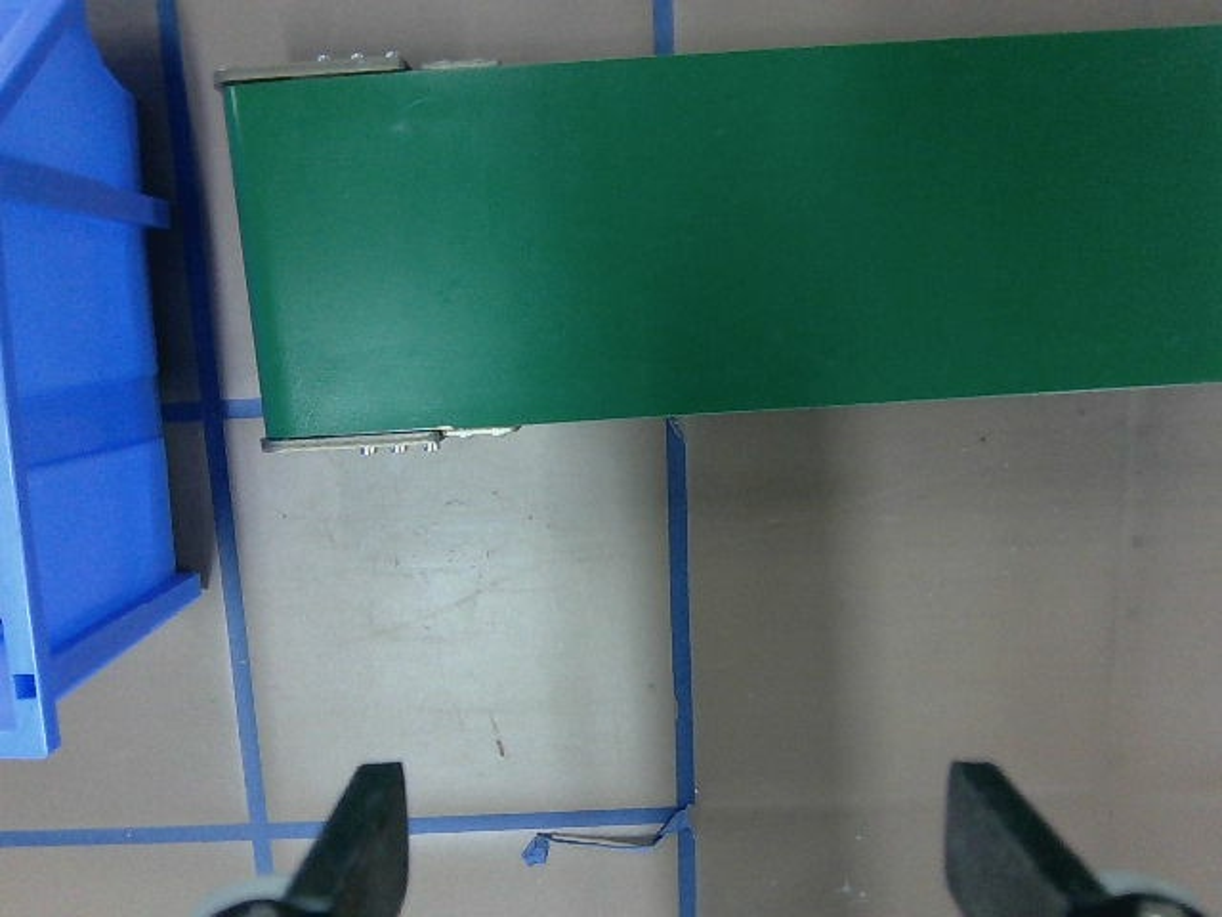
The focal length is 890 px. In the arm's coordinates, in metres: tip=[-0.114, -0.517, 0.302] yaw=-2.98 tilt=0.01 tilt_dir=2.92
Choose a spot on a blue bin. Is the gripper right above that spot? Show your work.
Blue bin: at (90, 581)
Spot straight below the gripper: (637, 501)
Offset right in the image ≈ -0.243 m
Offset up in the image ≈ -0.018 m
Image right, in the arm's axes = (cos(yaw), sin(yaw)) = (cos(-2.98), sin(-2.98)) = (-0.987, -0.161)
Image up, in the arm's axes = (-sin(yaw), cos(yaw)) = (0.161, -0.987)
Move = offset right × image right + offset up × image up = -0.243 × (-0.987, -0.161) + (-0.018) × (0.161, -0.987) = (0.237, 0.057) m
Target = tip + move = (-0.114, -0.517) + (0.237, 0.057) = (0.123, -0.460) m
Distance to move = √(0.237² + 0.057²) = 0.244 m
Lined up (within 0.02 m)? 0.244 ≥ 0.02, so no
